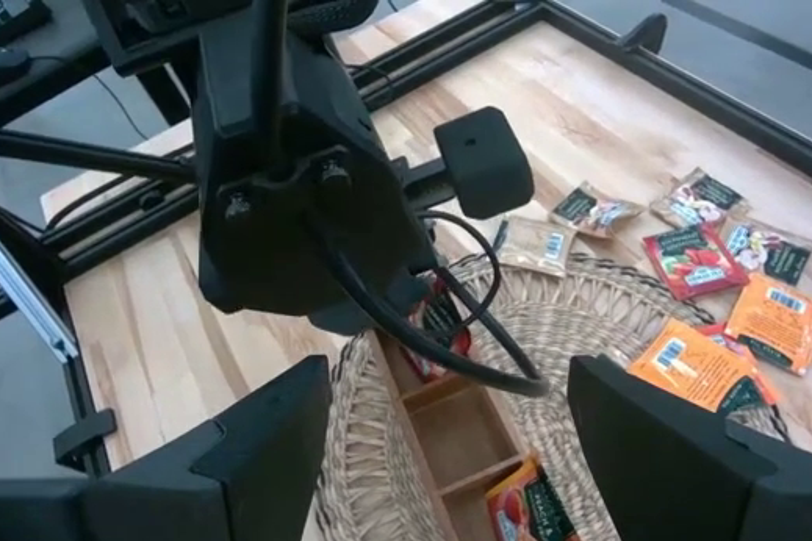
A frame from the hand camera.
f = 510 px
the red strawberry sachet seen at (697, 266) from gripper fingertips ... 44.5 centimetres
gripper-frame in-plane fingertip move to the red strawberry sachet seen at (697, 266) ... right by 26.2 centimetres; down by 9.3 centimetres
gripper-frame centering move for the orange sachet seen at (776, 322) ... right by 30.7 centimetres; down by 12.5 centimetres
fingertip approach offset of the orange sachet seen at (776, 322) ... 29.2 centimetres
